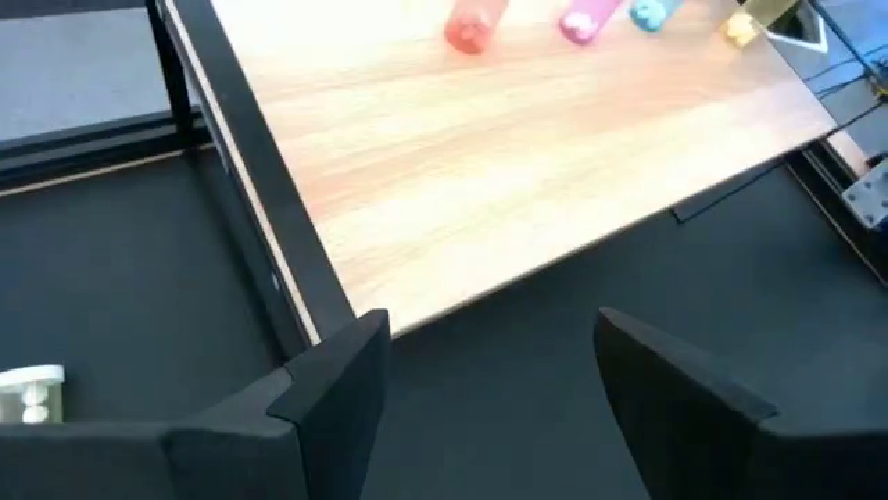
Is the pink bottle at (584,28) within a radius of 10 cm around the gripper fingertips?
a: No
b: Yes
-> a
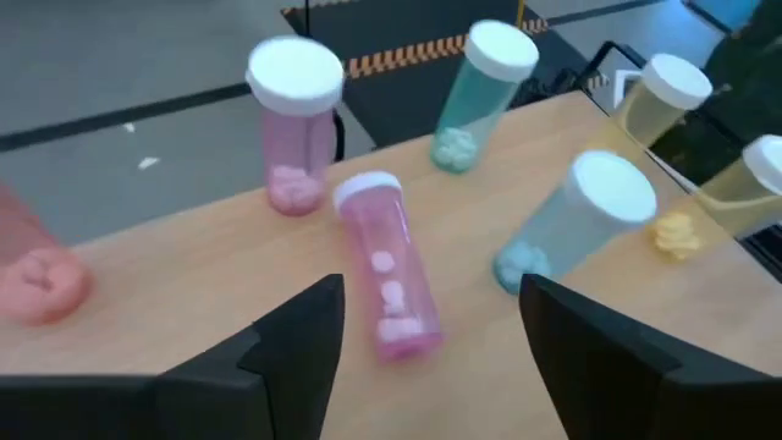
Is the pink medicine bottle at (368,196) within a radius of 8 cm around the gripper fingertips?
a: Yes
b: No
-> a
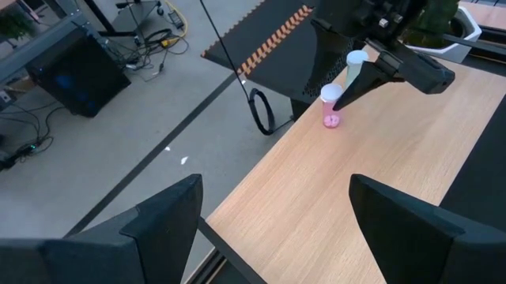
Is the cactus at (438,13) within a radius of 30 cm around the gripper fingertips?
a: Yes
b: No
-> b
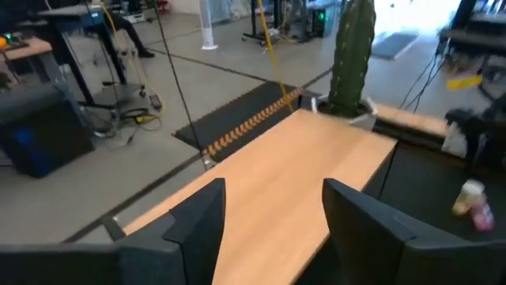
Is the cactus at (356,32) within a radius of 90 cm around the gripper fingertips?
a: Yes
b: No
-> a
